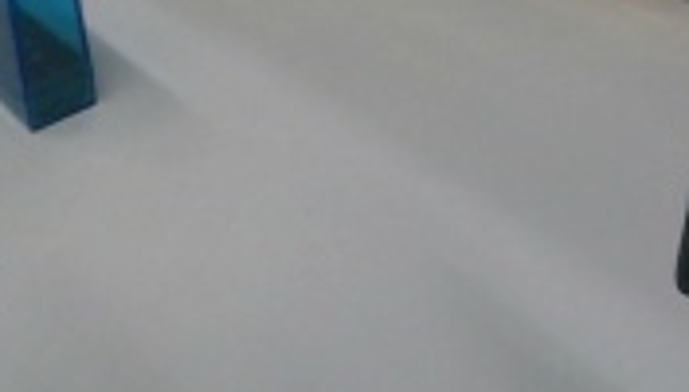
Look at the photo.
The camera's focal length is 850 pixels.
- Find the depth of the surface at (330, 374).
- 17.9 centimetres
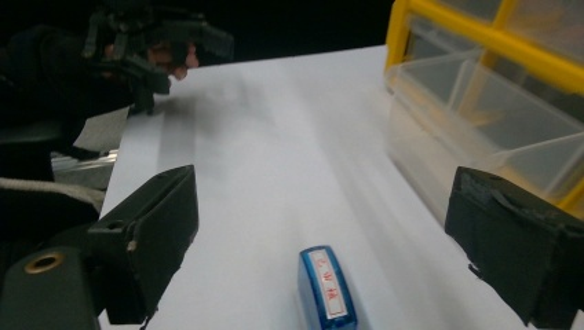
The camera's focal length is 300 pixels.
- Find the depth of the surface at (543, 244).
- 6.1 centimetres
